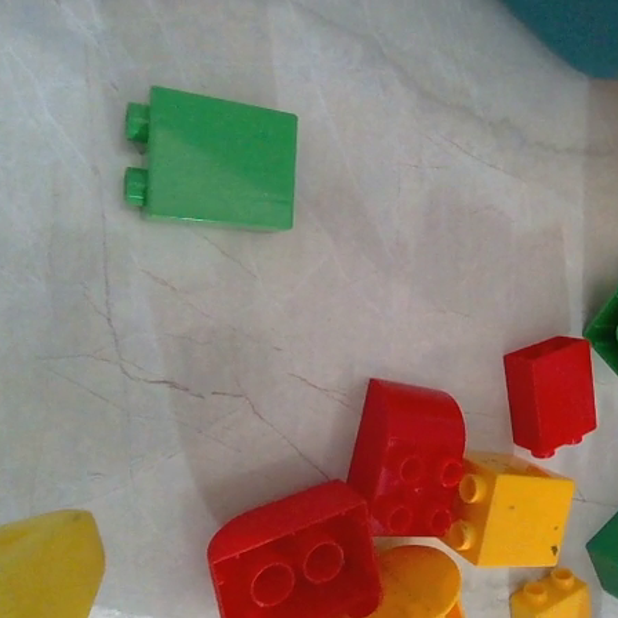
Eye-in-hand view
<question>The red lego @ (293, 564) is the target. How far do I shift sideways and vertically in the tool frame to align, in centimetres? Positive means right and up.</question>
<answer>(-2.2, -5.6)</answer>
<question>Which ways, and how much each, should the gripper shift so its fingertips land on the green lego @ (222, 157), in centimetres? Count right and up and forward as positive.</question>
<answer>(-3.8, +5.2, +7.7)</answer>
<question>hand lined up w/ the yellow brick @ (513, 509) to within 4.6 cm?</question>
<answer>no</answer>
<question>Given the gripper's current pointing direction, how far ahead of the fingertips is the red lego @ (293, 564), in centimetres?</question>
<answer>4.2</answer>
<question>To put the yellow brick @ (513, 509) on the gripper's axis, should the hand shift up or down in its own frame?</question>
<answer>down</answer>
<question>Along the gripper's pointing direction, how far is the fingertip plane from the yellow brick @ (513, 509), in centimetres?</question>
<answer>6.8</answer>
